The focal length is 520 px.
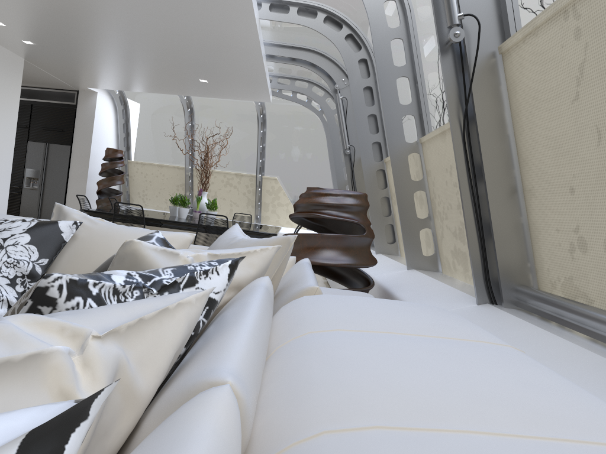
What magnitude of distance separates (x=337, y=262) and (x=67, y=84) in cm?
872

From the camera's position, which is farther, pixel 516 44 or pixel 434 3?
pixel 434 3

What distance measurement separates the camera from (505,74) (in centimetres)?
239

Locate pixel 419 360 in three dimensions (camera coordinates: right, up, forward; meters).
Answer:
(0.17, -0.20, 0.79)

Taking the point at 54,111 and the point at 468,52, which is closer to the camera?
the point at 468,52

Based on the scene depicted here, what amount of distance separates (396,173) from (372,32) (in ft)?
3.58

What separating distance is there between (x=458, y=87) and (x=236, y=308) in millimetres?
1904

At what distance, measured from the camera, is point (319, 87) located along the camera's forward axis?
28.2ft

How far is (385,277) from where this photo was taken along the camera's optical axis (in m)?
3.93

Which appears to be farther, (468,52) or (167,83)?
(167,83)

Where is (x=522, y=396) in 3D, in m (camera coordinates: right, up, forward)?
(0.28, -0.22, 0.67)

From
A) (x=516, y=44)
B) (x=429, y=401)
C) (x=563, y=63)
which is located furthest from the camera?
(x=516, y=44)

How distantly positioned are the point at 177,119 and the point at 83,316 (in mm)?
10826

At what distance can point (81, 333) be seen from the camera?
0.58 m

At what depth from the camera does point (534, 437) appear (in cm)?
55

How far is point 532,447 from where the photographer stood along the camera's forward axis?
525mm

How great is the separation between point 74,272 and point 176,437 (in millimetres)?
1695

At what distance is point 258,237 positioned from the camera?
6.64m

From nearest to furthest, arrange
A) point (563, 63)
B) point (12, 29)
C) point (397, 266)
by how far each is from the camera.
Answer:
point (563, 63) < point (397, 266) < point (12, 29)

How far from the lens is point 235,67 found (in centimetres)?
709

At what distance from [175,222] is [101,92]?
5231mm

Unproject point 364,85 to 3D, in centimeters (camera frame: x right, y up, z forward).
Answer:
(65, 150, 556)

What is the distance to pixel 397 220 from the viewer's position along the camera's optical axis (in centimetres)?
539
